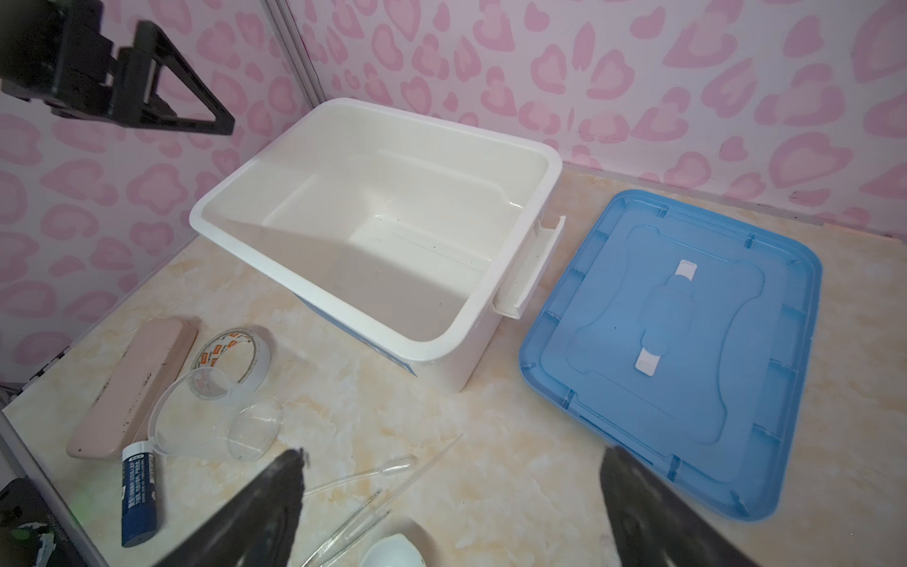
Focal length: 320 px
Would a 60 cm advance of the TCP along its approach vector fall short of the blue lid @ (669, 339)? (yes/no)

No

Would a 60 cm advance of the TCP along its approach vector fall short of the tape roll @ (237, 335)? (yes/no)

No

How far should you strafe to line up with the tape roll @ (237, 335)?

28.4 cm to the left

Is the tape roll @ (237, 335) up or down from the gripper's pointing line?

Down

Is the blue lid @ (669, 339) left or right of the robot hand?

Right

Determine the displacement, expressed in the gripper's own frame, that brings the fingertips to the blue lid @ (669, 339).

25.1 cm to the right, 12.6 cm down and 23.1 cm forward

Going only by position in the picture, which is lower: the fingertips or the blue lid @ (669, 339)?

The fingertips

